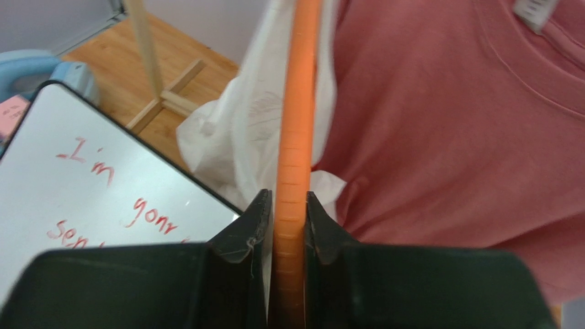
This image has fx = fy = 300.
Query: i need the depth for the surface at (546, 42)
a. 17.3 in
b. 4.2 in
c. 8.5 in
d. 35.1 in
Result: c
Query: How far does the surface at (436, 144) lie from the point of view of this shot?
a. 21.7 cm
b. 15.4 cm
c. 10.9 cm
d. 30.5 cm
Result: d
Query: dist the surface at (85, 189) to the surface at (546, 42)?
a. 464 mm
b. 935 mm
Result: a
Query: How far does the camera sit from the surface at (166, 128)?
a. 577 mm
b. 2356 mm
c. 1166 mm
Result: a
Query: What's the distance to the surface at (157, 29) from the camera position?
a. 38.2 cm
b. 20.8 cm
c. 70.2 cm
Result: c
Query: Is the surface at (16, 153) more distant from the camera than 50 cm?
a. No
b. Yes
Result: a
